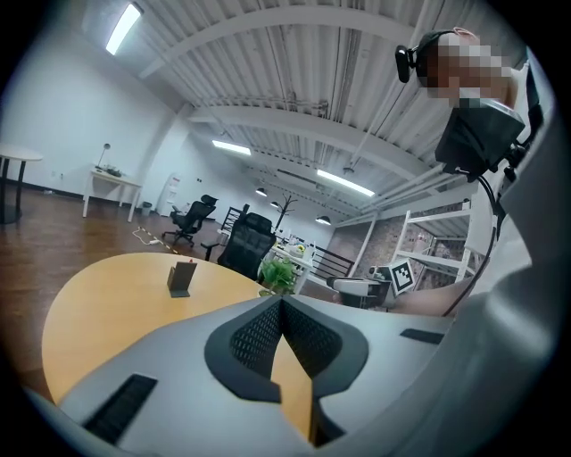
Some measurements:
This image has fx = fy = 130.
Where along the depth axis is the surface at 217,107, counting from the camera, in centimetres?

229.2

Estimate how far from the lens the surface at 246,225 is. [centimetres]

149.5

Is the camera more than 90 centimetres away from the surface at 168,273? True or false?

False

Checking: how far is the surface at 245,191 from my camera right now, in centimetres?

546.8

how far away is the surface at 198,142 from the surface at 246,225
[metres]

3.917

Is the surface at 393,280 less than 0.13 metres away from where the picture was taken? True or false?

False

